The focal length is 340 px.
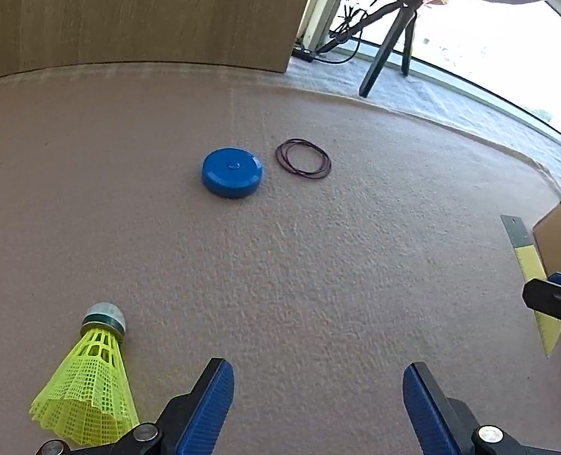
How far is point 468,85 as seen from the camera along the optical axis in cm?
63.5

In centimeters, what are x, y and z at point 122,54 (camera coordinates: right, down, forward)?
(-20.9, -23.1, 36.9)

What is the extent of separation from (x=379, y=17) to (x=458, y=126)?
0.731 ft

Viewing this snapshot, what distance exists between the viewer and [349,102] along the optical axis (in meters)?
0.423

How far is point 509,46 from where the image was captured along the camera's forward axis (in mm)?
559

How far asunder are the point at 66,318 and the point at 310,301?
167 millimetres

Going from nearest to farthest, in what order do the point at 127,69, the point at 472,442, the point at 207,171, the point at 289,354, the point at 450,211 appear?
the point at 472,442, the point at 289,354, the point at 207,171, the point at 450,211, the point at 127,69

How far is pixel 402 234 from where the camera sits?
29.5 cm

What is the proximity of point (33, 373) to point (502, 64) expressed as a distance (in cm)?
92.2

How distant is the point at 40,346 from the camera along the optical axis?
0.541ft

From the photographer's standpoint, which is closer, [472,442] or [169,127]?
[472,442]

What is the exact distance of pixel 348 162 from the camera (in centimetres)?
34.0

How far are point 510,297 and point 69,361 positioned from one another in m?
0.373

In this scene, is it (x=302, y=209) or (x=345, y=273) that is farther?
(x=302, y=209)

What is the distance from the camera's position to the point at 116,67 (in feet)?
1.206

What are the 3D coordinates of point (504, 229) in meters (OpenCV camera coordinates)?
(0.274, -0.006, 0.354)

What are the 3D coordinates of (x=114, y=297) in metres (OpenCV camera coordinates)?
(-0.108, 0.042, 0.198)

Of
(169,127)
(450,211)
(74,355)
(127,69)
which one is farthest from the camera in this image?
(127,69)

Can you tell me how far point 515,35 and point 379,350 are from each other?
0.758 metres

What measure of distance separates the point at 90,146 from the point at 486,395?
406 mm

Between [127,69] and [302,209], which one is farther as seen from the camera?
[127,69]

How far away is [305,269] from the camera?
0.246 metres

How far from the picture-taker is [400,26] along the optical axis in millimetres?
411
